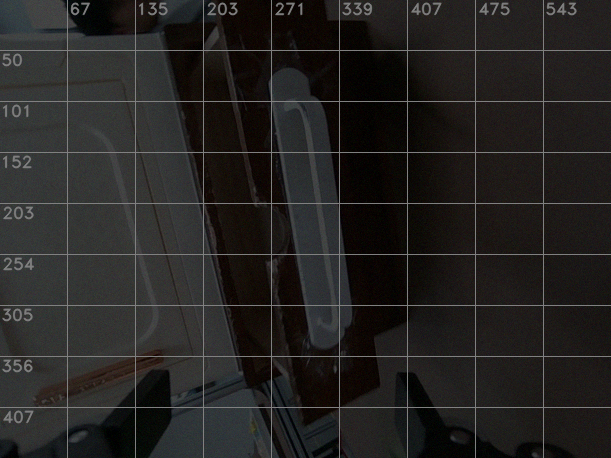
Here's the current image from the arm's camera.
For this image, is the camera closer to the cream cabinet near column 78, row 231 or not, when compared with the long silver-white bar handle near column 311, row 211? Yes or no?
No
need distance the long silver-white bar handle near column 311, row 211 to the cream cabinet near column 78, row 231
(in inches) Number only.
8.0
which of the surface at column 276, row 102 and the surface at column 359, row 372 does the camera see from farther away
surface at column 359, row 372
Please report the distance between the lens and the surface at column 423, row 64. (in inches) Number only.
13.7
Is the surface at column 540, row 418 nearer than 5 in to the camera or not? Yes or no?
No
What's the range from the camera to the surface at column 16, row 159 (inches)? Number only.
11.9
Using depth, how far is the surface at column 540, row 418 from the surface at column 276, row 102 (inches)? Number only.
13.6
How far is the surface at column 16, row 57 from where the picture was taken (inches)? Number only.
11.6
